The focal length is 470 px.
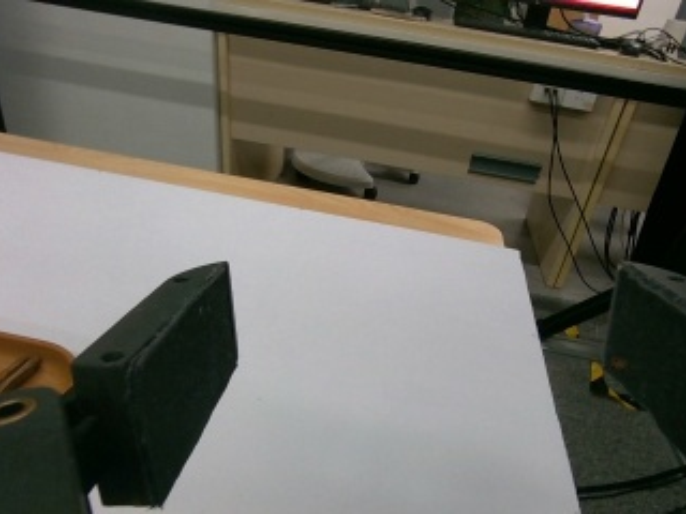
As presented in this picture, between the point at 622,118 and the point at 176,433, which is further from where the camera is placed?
the point at 622,118

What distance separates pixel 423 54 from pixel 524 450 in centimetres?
91.3

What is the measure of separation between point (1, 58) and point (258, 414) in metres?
1.768

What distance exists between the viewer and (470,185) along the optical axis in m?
2.193

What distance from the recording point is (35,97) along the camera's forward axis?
1.549 meters

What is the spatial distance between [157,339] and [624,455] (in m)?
1.158

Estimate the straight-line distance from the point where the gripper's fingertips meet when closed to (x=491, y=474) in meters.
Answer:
0.141

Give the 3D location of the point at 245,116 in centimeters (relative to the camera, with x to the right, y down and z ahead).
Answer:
(-29.5, -43.1, 145.3)

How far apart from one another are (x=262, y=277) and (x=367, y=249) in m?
0.091

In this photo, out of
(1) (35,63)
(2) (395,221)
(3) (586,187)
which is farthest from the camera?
(1) (35,63)

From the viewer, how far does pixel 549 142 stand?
126.7 cm

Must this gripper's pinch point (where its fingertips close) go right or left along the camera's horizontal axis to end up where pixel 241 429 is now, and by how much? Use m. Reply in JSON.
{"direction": "left", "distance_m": 0.064}

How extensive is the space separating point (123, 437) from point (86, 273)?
0.922 feet

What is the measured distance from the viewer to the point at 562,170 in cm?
129.0

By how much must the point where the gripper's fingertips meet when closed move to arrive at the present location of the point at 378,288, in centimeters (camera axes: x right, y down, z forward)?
(0.8, 1.5, 21.7)

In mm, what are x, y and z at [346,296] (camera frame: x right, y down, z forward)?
(3, 27, 316)

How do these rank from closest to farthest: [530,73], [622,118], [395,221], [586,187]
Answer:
[395,221]
[530,73]
[622,118]
[586,187]

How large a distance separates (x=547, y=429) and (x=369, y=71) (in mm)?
1225

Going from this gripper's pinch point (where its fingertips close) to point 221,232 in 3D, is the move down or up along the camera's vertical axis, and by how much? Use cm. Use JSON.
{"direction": "up", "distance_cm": 2.6}

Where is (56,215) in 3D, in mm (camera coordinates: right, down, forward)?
(-220, -32, 377)

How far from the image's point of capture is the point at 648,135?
1.189m

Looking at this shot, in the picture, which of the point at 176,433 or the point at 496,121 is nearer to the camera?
the point at 176,433

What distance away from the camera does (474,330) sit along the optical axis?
0.296 meters

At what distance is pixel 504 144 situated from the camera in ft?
4.272

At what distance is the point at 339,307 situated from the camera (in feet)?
0.999

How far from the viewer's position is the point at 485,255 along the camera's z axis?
38.5 cm

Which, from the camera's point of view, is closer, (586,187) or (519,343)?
(519,343)
